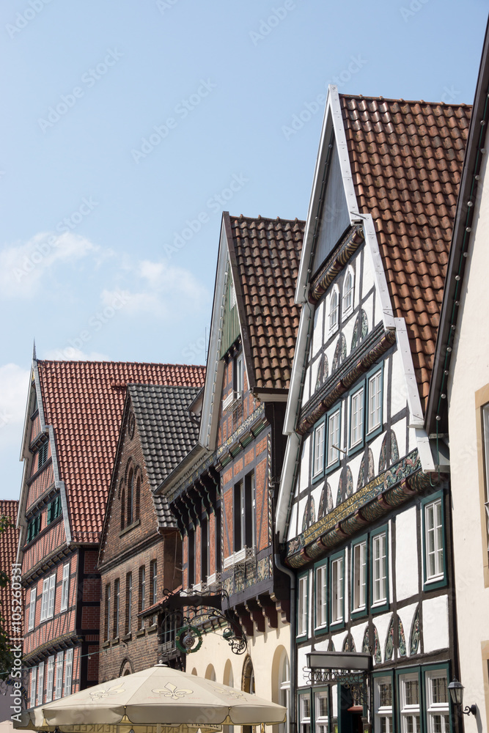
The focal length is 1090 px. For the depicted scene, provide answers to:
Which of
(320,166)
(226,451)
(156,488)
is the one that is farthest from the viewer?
(156,488)

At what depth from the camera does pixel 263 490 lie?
20.0 meters

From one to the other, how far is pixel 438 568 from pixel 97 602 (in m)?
24.0

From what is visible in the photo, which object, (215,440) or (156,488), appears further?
(156,488)

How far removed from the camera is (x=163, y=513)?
28109 mm

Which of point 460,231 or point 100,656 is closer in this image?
point 460,231

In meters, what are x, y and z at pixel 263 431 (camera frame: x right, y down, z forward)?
(0.36, 1.21, 20.33)

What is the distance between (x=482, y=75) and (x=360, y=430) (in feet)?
17.9

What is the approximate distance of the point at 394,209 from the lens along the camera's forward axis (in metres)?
15.7

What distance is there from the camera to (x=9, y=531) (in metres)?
49.5

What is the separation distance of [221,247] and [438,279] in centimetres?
935

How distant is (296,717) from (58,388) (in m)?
24.1

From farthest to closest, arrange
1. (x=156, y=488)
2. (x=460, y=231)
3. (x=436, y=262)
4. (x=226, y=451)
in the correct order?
(x=156, y=488) → (x=226, y=451) → (x=436, y=262) → (x=460, y=231)

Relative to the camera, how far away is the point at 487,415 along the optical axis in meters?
11.9

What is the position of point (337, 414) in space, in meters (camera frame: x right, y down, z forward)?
(1.44, 0.74, 16.86)

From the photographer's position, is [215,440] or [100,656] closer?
[215,440]

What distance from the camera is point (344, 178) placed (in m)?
16.2

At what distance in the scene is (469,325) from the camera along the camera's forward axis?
12.5 m

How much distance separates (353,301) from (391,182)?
184 cm

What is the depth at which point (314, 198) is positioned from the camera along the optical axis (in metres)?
18.3

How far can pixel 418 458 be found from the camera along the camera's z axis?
12984mm

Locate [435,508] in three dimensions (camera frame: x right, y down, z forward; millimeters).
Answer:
(2267, 1687, 12977)

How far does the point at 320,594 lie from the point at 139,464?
1380 centimetres
